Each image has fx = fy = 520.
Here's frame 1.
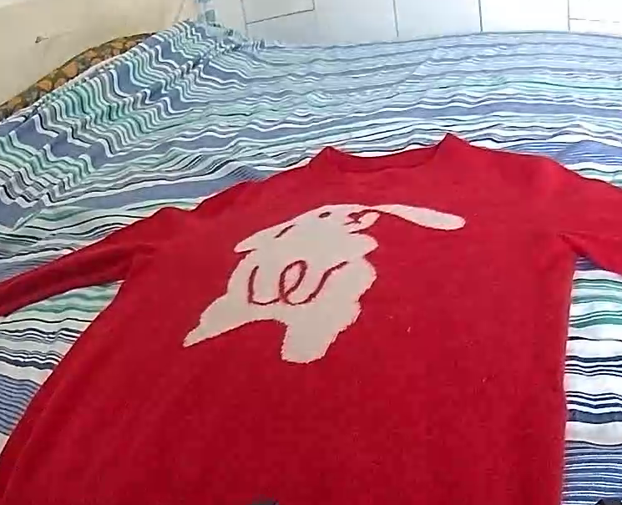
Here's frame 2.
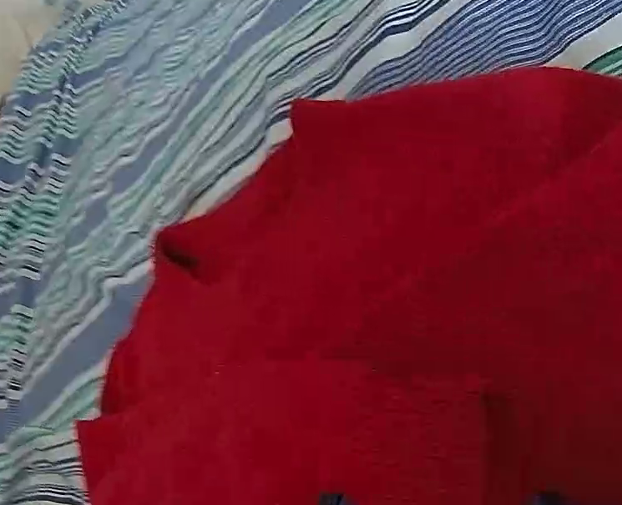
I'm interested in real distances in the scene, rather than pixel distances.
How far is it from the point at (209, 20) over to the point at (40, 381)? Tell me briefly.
roughly 488 millimetres
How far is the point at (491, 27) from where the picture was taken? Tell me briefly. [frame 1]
2130 millimetres from the camera.
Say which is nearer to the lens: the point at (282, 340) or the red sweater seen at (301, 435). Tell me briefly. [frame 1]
the red sweater seen at (301, 435)
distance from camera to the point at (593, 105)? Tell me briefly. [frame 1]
Roughly 651 millimetres.
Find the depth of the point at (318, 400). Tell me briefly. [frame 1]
Approximately 250 millimetres.
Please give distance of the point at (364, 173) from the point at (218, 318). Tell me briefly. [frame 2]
Somewhere around 107 millimetres.
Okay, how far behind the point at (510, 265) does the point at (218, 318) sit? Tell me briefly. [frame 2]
Approximately 118 millimetres.
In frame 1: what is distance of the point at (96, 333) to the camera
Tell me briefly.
The camera is 381 millimetres from the point at (96, 333).
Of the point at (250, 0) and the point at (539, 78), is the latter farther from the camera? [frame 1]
no
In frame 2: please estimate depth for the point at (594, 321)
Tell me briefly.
Roughly 110 millimetres from the viewpoint.
